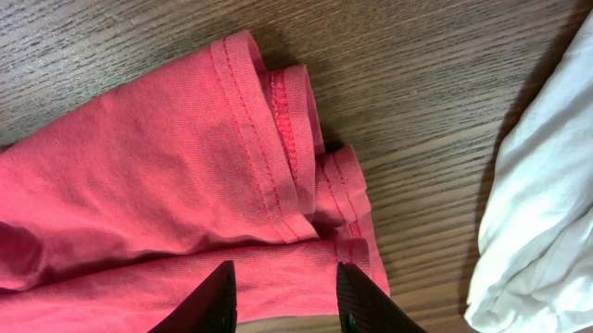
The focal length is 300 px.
The white garment at (530,296) — how far ahead of the fingertips along the approach axis, in cm? 5.6 cm
am i left of the white garment at (530,296)
Answer yes or no. yes
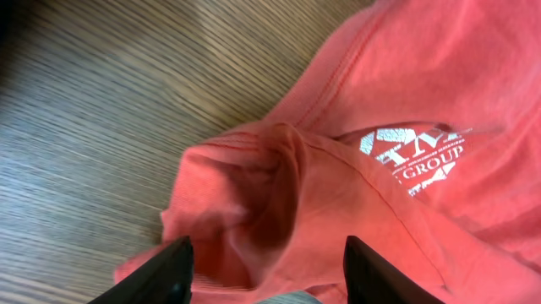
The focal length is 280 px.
The red T-shirt at (390,157) — how far ahead of the fingertips along the approach axis, in cm? 7.9 cm
am i left of the red T-shirt at (390,157)
Answer yes or no. yes
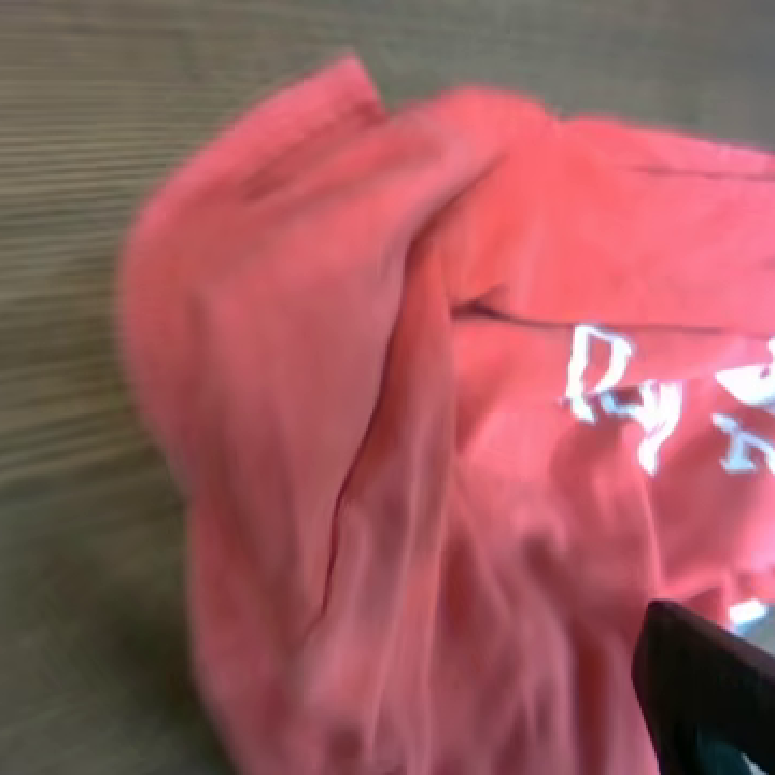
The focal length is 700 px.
The red T-shirt at (558,362) — how far ahead of the fingertips along the approach axis, in cm? 13.8 cm
am i left of the red T-shirt at (558,362)
Answer yes or no. yes
